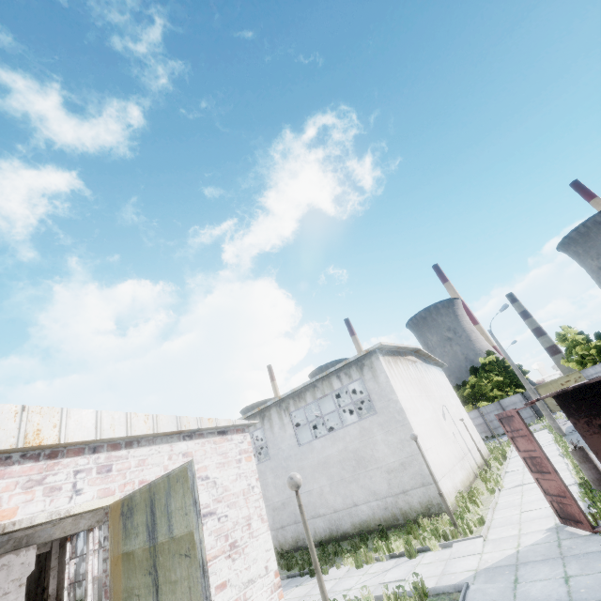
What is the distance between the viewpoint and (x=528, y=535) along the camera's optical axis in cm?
863

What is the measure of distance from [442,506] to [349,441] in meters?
4.99

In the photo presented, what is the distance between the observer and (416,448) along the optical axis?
14492 mm

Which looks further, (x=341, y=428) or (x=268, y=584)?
(x=341, y=428)

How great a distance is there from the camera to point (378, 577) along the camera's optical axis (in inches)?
374

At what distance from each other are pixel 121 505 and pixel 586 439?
11777mm

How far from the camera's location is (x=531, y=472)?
8875mm

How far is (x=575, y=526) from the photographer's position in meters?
7.82

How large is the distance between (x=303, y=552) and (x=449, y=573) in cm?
997

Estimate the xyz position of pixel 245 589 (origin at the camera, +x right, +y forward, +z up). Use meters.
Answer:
(-1.12, 6.12, -5.88)

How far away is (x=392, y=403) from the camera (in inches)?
615

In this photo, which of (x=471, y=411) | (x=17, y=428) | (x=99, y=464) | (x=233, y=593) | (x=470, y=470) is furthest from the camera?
(x=471, y=411)

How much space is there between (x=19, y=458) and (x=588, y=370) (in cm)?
5801

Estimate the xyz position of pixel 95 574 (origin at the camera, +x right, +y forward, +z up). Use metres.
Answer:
(-7.42, 10.87, -9.90)

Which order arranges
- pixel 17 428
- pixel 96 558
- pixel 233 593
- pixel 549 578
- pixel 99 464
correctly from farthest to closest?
pixel 96 558, pixel 549 578, pixel 233 593, pixel 99 464, pixel 17 428

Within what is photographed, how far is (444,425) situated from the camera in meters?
19.5

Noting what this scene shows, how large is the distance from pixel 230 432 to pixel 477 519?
31.8ft

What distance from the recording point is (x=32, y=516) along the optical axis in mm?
4410

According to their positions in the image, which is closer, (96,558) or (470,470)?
(96,558)

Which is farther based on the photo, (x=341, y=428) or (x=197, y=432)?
(x=341, y=428)

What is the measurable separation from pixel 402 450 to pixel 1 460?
48.9 ft

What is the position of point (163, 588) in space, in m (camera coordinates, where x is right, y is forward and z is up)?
(-1.70, 3.73, -3.57)

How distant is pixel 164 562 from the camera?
150 inches
